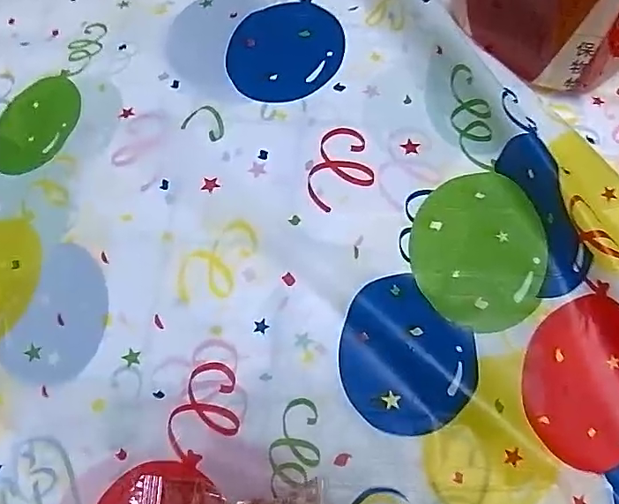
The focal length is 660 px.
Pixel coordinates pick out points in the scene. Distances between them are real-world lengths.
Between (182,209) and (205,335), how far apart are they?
4.4 cm

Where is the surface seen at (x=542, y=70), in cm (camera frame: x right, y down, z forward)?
(8.0, -6.5, 21.3)

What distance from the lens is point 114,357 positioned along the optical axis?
7.49 inches

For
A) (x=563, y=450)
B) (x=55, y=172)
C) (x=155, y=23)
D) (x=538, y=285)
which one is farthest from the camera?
(x=155, y=23)

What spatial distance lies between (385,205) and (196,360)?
0.247 feet

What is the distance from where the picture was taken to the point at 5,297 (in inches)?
7.94

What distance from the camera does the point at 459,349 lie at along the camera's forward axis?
184 millimetres

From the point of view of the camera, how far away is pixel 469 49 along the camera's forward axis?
20.9 cm

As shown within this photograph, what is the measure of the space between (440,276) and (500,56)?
0.09 metres

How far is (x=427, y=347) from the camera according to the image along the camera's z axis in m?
0.18

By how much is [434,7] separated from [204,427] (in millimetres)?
159

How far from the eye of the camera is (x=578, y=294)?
0.19m

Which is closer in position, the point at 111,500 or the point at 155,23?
the point at 111,500

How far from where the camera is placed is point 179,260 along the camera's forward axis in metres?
0.20

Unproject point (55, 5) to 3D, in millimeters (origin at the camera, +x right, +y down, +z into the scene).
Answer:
(-107, -113, 262)

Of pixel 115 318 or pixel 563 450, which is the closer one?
pixel 563 450

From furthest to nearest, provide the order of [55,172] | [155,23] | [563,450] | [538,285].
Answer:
[155,23]
[55,172]
[538,285]
[563,450]

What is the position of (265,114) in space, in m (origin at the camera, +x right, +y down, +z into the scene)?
(-0.014, -0.048, 0.225)

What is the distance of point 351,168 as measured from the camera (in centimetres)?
21.3

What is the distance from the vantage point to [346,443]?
0.17m

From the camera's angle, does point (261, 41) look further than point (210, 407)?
Yes

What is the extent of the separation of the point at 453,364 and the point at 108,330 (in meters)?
0.10

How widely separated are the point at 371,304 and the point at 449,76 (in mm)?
85
